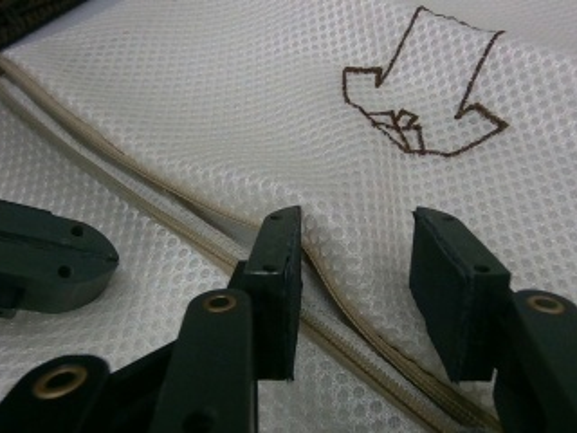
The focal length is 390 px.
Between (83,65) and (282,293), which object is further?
(83,65)

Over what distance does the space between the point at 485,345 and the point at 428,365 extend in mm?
18

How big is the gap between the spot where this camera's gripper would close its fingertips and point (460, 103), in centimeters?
6.8

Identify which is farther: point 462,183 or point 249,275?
point 462,183

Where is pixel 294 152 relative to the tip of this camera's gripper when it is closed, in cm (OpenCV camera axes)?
(-1.7, -2.6, 0.9)

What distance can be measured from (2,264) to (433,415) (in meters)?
0.106

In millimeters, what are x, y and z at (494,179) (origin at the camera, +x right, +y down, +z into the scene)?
(58, -10, 105)

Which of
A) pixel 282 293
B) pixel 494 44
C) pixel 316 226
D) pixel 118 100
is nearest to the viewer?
pixel 282 293

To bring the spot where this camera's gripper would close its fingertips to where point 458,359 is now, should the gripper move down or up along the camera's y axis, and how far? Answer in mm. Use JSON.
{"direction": "down", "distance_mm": 19}

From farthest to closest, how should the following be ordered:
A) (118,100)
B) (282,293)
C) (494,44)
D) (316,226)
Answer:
(118,100), (494,44), (316,226), (282,293)

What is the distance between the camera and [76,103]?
0.487 ft

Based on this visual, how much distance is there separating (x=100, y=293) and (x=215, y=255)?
0.098 feet

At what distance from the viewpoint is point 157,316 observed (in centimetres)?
9.7

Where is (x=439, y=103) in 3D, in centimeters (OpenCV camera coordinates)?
(5.5, -4.1, 13.8)

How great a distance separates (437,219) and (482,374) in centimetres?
3.2

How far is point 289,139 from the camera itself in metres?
0.133

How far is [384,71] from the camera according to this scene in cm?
14.8

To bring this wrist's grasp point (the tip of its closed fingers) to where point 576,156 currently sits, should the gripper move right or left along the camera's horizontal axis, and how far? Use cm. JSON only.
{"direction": "right", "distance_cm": 6.4}

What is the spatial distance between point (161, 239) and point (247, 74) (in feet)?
0.268

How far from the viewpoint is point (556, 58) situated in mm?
123

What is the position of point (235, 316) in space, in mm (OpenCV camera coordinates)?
(-8, 16, 64)

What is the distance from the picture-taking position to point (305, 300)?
0.298 feet

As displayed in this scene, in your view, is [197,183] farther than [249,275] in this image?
Yes

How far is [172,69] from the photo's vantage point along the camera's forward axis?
0.163 m

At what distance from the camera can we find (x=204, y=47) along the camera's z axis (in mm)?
168

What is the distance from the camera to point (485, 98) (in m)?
0.132
